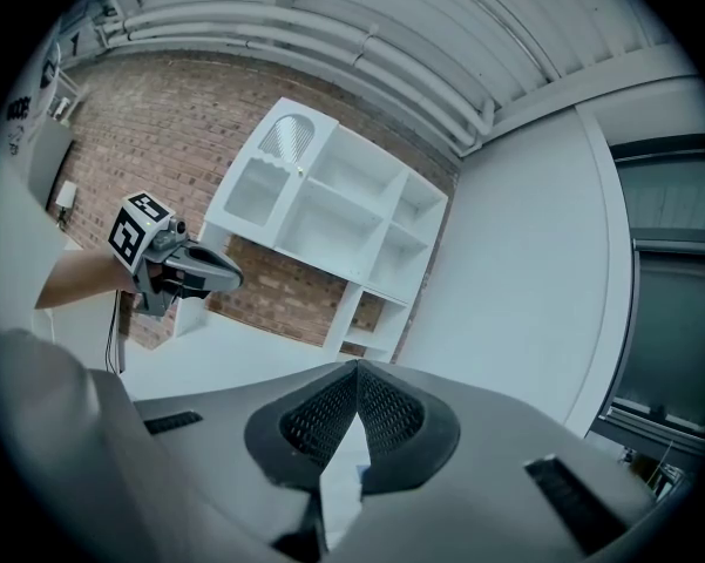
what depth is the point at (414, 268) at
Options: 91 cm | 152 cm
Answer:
91 cm
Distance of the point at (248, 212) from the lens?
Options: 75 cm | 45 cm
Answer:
75 cm
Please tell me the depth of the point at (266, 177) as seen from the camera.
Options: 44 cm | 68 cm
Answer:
68 cm
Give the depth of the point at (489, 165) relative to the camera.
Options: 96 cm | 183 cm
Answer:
96 cm
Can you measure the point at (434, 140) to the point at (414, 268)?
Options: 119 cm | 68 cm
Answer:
119 cm
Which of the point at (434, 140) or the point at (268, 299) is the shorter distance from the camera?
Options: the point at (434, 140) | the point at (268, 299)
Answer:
the point at (268, 299)
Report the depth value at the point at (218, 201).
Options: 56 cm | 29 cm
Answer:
56 cm
